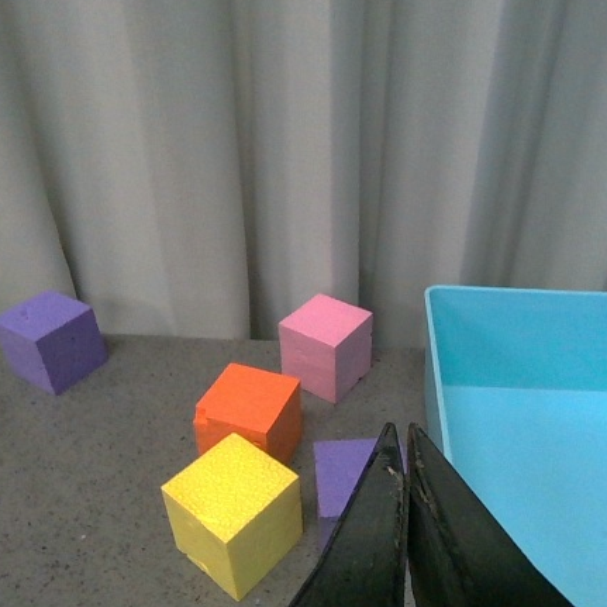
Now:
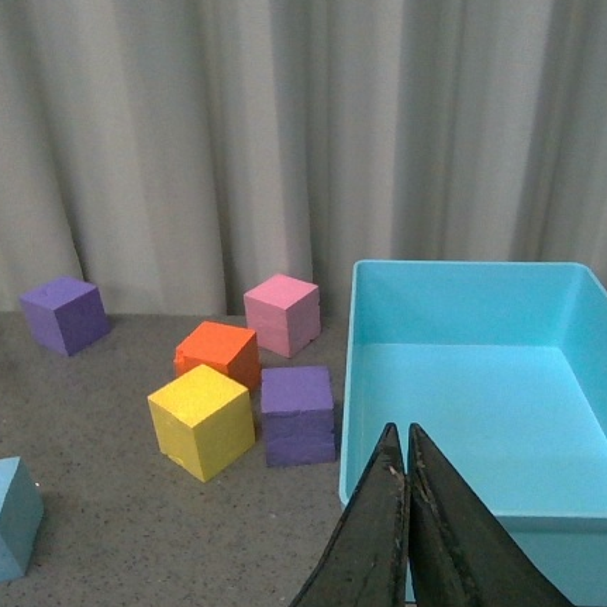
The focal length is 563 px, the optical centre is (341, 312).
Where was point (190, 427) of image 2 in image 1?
[223, 541]
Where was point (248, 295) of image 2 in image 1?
[284, 323]
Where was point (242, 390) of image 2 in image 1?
[291, 479]
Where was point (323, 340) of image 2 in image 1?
[374, 377]
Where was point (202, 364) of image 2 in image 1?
[232, 432]
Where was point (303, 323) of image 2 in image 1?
[352, 359]
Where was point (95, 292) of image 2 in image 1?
[88, 313]
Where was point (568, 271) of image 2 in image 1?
out of view
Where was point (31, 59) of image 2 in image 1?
[4, 11]
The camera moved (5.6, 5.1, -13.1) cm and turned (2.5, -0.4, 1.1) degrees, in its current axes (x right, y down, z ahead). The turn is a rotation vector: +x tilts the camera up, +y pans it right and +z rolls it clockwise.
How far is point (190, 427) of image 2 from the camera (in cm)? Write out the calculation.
Same point in image 1: (223, 541)
Lens distortion: small
With the camera's turn undone = (223, 541) rotated by (-2.5, 0.4, -1.1) degrees = (230, 572)
Shift in y = 572 − 427 = 145 px
Pixels from centre = 572 − 312 = 260 px
Depth = (focal length × move down − pixels from centre × move ahead) ÷ shift = (563 × 5.1 − 260 × (-13.1)) ÷ 145 = (2871.3 − (-3406)) ÷ 145 = 6277.3 ÷ 145 = 43.3 cm
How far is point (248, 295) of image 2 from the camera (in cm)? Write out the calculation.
Same point in image 1: (284, 323)
Lens distortion: small
With the camera's turn undone = (284, 323) rotated by (-2.5, 0.4, -1.1) degrees = (288, 349)
Shift in y = 349 − 295 = 54 px
Pixels from centre = 349 − 312 = 37 px
Depth = (focal length × move down − pixels from centre × move ahead) ÷ shift = (563 × 5.1 − 37 × (-13.1)) ÷ 54 = (2871.3 − (-484.7)) ÷ 54 = 3356 ÷ 54 = 62.1 cm
